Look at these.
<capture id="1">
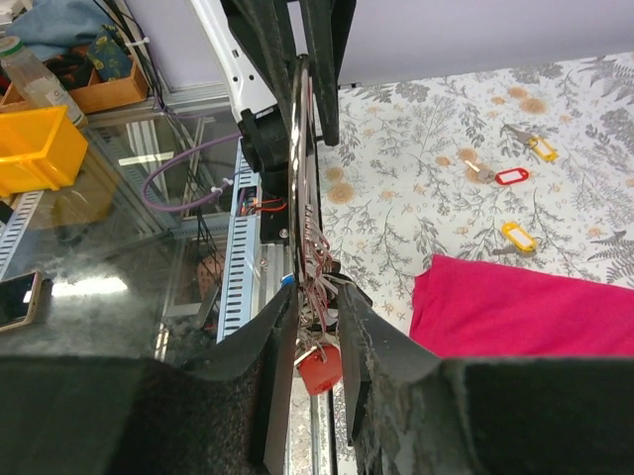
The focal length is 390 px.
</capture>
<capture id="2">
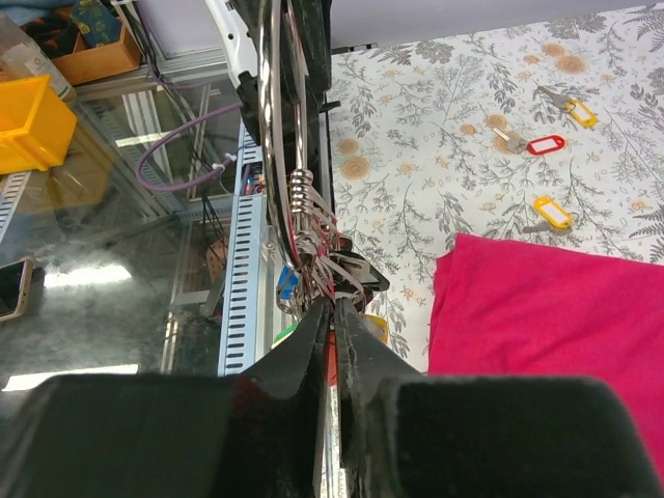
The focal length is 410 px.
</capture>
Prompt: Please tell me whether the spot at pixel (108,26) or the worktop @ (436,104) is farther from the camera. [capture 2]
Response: The spot at pixel (108,26)

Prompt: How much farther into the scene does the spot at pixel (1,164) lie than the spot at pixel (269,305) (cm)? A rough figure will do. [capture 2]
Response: 15 cm

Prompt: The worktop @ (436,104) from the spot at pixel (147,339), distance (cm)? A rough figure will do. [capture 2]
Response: 49 cm

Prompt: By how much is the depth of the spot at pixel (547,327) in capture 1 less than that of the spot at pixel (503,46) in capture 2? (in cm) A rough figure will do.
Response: 21 cm

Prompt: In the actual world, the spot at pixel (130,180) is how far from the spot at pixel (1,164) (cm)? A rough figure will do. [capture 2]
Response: 21 cm

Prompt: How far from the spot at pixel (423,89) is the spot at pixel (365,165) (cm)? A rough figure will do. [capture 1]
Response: 21 cm

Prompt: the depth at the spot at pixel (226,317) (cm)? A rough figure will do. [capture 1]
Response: 48 cm

